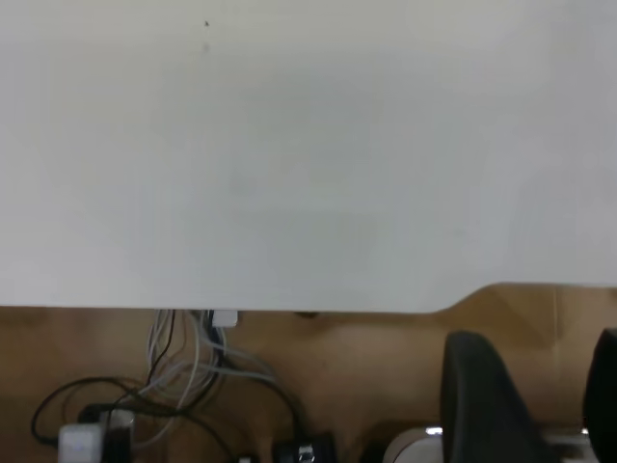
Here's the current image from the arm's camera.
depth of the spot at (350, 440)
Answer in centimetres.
137.4 cm.
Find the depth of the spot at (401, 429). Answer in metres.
About 1.380 m.
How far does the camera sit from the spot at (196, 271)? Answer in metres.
Close to 0.457 m.
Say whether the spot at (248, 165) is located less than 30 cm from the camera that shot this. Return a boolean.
false
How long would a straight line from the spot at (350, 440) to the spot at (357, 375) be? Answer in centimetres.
14.6 cm
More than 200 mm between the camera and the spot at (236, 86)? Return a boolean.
true
